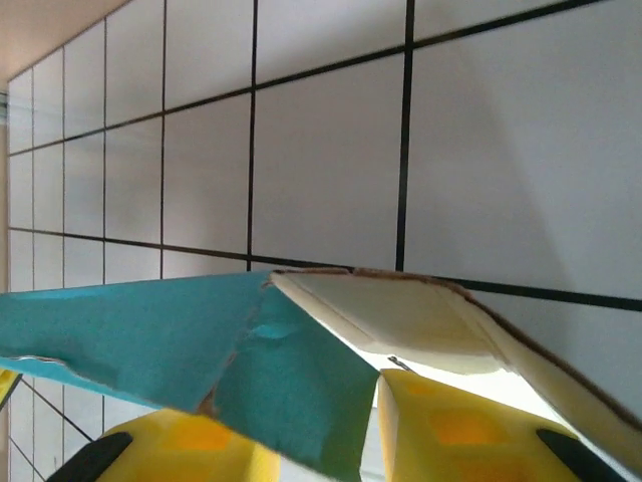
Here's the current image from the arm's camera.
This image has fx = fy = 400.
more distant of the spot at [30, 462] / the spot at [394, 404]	spot at [30, 462]
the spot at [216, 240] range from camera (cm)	26
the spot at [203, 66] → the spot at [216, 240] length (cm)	12
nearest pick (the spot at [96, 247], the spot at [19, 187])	spot at [96, 247]
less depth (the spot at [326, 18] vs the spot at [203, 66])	spot at [326, 18]
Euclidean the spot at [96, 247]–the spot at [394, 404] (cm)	38
